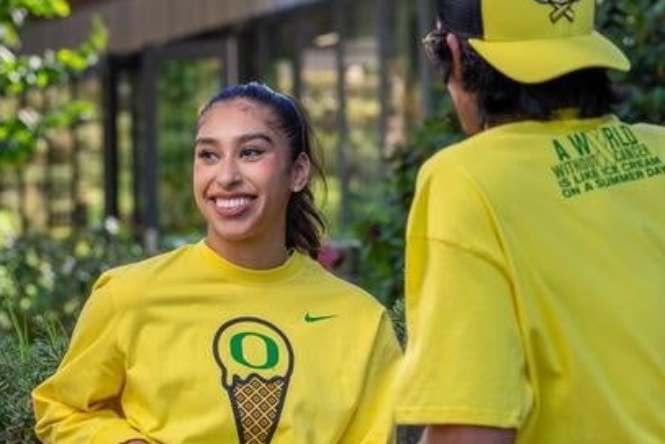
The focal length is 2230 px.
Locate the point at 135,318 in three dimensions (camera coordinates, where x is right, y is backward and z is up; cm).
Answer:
(-32, -360, -16)

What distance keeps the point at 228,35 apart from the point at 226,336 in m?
19.7

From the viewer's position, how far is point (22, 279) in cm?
1100

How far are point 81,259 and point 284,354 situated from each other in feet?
24.8

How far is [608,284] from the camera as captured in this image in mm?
2674

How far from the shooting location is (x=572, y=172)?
2704mm

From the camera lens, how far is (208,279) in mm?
3665

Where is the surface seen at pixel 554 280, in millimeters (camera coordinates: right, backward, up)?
(264, -2652, -70)

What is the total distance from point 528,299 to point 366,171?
16305 mm

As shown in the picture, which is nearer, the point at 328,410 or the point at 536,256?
the point at 536,256

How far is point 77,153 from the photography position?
2827 cm

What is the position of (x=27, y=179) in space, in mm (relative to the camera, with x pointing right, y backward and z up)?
(-3922, -28959, 545)

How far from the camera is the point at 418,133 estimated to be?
7.72 meters

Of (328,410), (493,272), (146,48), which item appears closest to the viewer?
(493,272)

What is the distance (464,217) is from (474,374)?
0.62 ft

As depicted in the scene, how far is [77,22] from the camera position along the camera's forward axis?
27903mm

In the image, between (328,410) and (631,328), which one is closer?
(631,328)

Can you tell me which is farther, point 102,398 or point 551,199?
point 102,398

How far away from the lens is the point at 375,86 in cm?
1888

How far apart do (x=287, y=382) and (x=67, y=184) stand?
2530cm

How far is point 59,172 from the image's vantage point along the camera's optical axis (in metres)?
28.7

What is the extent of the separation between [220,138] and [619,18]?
3.83 meters

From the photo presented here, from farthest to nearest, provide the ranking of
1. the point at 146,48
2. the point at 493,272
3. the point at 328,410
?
the point at 146,48 > the point at 328,410 > the point at 493,272
